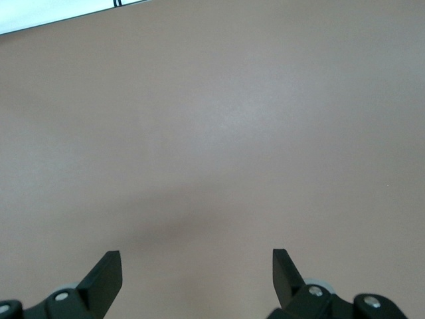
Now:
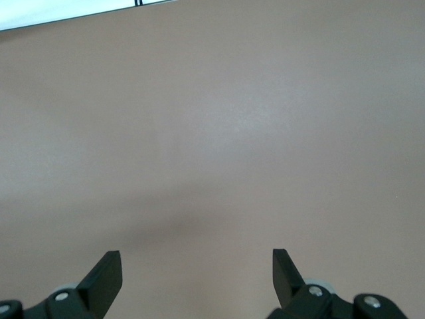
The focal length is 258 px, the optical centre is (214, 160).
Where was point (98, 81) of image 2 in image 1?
[82, 85]
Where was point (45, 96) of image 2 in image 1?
[29, 102]
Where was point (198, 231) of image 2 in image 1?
[191, 230]
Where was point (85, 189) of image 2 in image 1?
[75, 194]
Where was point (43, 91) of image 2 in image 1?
[27, 98]
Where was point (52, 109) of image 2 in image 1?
[37, 116]
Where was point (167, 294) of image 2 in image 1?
[163, 294]
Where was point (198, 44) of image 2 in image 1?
[180, 43]
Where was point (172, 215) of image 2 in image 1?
[164, 216]
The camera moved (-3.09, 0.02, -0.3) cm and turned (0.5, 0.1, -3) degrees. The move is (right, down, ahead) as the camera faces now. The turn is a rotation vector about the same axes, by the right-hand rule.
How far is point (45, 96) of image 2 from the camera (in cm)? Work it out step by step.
Same point in image 1: (29, 102)
Lens distortion: small
Corrected for the turn = (29, 102) rotated by (-0.5, -0.1, 3) degrees = (32, 95)
Shift in x = 32 - 45 = -13 px
Pixels from centre = 32 - 214 = -182 px
Depth = (focal length * move right - pixels from centre * move ahead) / shift = (258 * (-3.09) - (-182) * (-0.3)) / (-13) = (-797.22 - 54.6) / (-13) = -851.82 / (-13) = 65.5 cm
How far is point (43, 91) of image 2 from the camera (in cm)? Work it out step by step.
Same point in image 1: (27, 98)
Lens distortion: small
Corrected for the turn = (27, 98) rotated by (-0.5, -0.1, 3) degrees = (30, 91)
Shift in x = 30 - 43 = -13 px
Pixels from centre = 30 - 214 = -184 px
Depth = (focal length * move right - pixels from centre * move ahead) / shift = (258 * (-3.09) - (-184) * (-0.3)) / (-13) = (-797.22 - 55.2) / (-13) = -852.42 / (-13) = 65.6 cm
